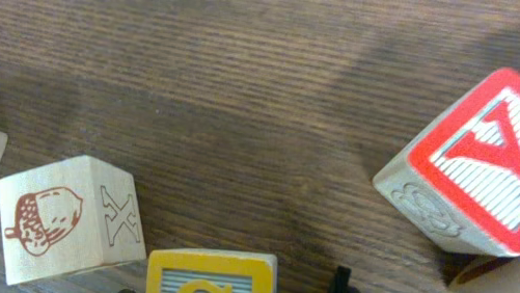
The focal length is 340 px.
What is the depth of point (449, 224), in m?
0.082
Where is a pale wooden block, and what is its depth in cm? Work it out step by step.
Position in the image: (70, 216)
Edges: (57, 162), (77, 272)
Size in the image = sqrt((77 - 57)^2 + (272 - 162)^2) = 112 px
True size ≈ 3.1 cm
Distance = focal length * true size / size in the image = 340 * 3.1 / 112 = 9.4 cm
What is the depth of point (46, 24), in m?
0.142
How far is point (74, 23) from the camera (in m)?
0.139
